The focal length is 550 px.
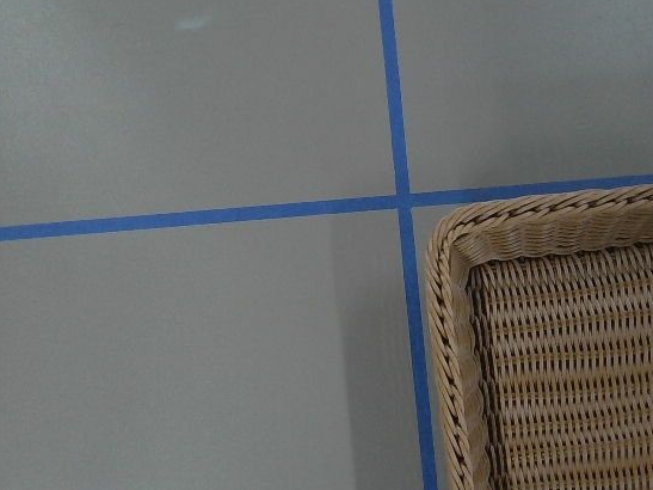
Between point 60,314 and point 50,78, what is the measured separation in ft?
0.563

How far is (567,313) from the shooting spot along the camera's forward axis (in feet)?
1.237

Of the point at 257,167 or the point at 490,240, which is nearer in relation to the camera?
the point at 490,240

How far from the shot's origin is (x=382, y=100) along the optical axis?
409 mm

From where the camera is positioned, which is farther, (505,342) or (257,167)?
(257,167)

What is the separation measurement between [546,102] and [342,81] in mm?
151

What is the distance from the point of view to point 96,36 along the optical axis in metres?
0.415

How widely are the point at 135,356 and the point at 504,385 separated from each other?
25.9cm

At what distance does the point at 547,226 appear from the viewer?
0.350 meters

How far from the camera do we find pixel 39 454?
1.279 feet

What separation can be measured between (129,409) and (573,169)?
0.363 m

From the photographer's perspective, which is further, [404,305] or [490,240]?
[404,305]

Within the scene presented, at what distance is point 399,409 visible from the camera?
1.276 feet

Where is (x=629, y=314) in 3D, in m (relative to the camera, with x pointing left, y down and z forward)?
(-0.210, 0.048, 0.375)

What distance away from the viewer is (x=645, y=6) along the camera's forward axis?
0.412 m

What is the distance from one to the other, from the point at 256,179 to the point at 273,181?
0.013m

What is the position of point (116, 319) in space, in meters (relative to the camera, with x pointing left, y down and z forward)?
(0.149, 0.053, 0.398)

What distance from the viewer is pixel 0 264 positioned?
40.2 centimetres

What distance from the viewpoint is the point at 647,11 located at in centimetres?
41.2

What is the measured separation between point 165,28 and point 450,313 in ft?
0.954

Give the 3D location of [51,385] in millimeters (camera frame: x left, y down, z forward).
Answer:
(193, 99, 394)
